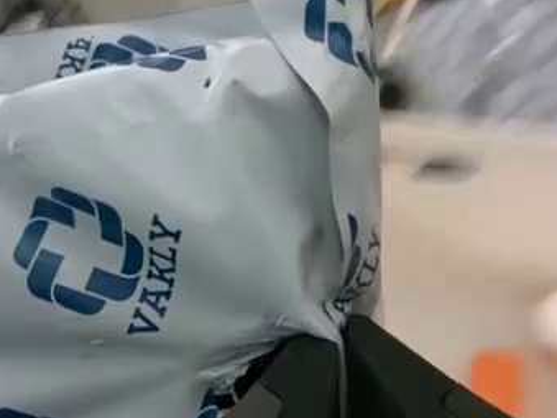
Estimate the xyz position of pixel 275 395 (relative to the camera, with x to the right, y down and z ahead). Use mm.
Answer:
(0, 25, 69)

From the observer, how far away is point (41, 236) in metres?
0.093

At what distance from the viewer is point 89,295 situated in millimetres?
93

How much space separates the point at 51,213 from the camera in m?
0.094

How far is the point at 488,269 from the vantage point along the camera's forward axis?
38.6cm

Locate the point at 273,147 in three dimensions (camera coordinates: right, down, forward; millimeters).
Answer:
(-1, -11, 96)

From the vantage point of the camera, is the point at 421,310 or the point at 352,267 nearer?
the point at 352,267

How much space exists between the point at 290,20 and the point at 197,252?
4.7 centimetres

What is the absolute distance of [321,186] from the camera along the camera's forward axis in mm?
99

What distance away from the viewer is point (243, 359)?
0.097 metres

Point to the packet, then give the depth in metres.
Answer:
(115, 241), 0.094 metres

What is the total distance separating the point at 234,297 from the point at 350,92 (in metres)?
0.043

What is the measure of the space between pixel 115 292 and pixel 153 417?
0.025 metres

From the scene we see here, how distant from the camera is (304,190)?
97mm

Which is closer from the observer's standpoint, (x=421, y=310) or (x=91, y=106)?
(x=91, y=106)

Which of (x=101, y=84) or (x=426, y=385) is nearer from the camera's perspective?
(x=426, y=385)

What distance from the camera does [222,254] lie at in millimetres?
93

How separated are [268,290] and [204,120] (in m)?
0.031
